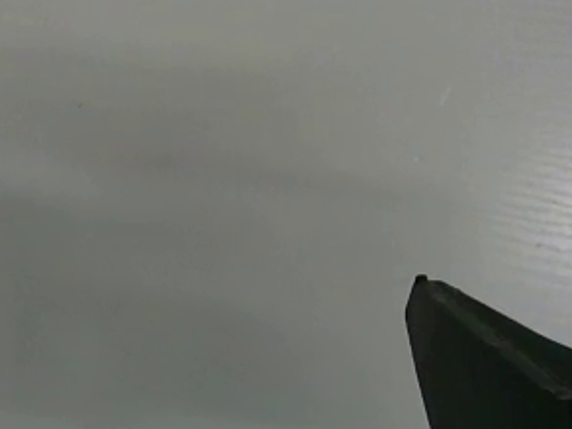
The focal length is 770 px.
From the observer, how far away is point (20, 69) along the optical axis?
10.64 inches

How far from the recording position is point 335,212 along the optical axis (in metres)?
0.252

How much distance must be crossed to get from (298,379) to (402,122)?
0.295 feet

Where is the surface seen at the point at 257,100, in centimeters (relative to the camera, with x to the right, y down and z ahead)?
(-1.0, -3.8, 25.5)

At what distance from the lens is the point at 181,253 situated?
0.859 feet

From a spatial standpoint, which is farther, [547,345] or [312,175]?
[312,175]

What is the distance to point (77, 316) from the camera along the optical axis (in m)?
0.269

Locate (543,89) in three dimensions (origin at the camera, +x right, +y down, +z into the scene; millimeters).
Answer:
(77, -38, 240)

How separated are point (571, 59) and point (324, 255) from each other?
9.6 cm

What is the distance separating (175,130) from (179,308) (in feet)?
0.201

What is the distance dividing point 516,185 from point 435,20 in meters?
0.057

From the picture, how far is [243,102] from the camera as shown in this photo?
0.841ft

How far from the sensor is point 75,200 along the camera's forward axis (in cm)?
26.8

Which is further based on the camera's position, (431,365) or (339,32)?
(339,32)

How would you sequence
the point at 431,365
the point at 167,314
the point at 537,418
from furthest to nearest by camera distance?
the point at 167,314 > the point at 431,365 > the point at 537,418

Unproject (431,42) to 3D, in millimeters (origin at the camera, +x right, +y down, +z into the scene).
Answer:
(45, -54, 245)

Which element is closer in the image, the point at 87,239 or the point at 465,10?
the point at 465,10

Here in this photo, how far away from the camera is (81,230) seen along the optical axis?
26.8 cm

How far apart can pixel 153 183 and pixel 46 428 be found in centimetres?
9.8

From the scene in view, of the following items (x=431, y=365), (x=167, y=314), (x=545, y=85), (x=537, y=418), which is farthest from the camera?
(x=167, y=314)

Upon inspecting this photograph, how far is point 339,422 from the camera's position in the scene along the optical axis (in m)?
0.254

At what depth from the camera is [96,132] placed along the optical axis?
0.266 m

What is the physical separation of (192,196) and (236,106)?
3.4 cm
